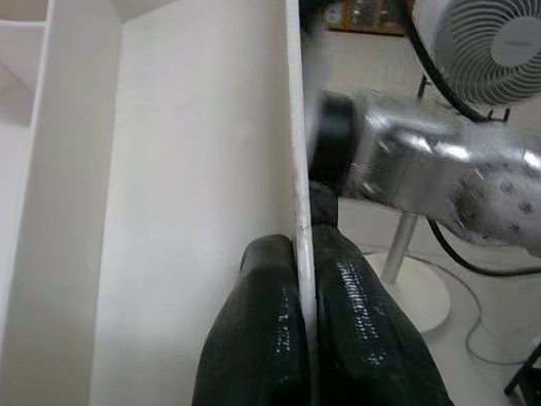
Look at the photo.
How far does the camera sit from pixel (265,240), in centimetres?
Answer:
roughly 8.5 cm
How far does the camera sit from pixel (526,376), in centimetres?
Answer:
roughly 87.9 cm
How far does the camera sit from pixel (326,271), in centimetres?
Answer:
roughly 7.4 cm
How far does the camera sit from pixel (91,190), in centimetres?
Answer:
roughly 14.7 cm
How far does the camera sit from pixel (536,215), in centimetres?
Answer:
roughly 20.9 cm
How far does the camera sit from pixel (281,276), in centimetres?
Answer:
roughly 7.2 cm
